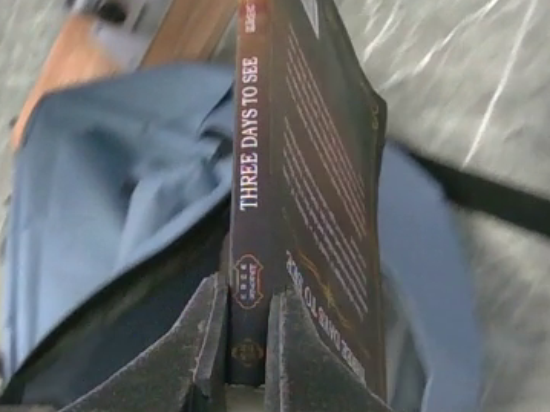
<question>Estimate the distance from the camera to the point at (x=267, y=339).
[A] 20.3 cm [B] 10.4 cm</question>
<answer>B</answer>
<question>Depth ordering question: the point at (x=483, y=349) in front of the point at (x=161, y=78) relative to the camera?
[A] No [B] Yes</question>
<answer>B</answer>
<question>Using depth, how far is the point at (x=161, y=78) from the point at (x=483, y=349)?
[A] 5.0 cm [B] 9.2 cm [C] 16.7 cm [D] 30.5 cm</question>
<answer>D</answer>
